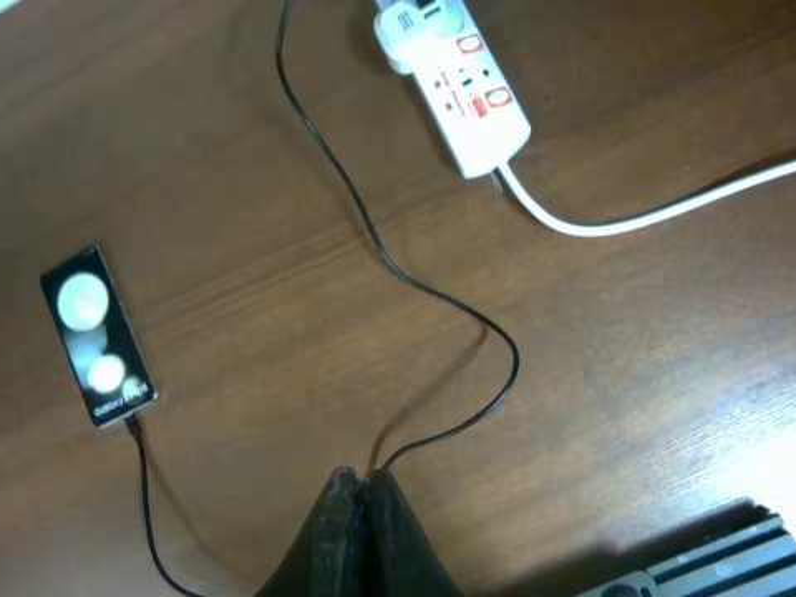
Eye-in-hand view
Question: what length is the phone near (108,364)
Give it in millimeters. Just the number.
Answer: 167

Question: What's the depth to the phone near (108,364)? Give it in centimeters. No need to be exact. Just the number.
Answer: 50

